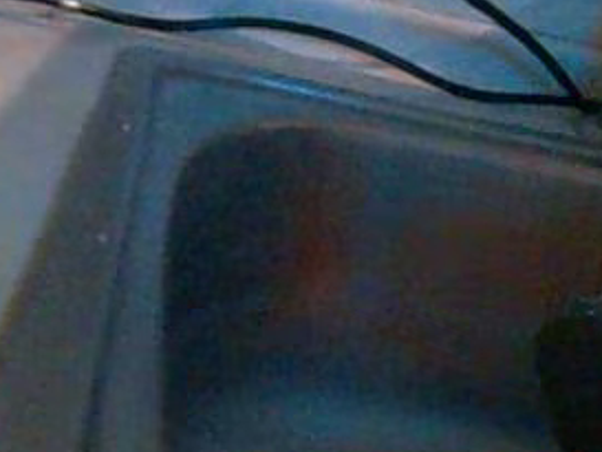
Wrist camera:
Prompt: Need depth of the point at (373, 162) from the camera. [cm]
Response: 40.8 cm

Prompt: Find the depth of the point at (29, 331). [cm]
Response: 19.1 cm

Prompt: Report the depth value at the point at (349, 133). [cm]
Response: 40.2 cm

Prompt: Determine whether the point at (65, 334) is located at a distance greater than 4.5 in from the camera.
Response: yes

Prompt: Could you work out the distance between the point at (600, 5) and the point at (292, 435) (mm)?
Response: 274 mm

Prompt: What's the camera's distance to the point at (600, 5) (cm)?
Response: 48.9 cm

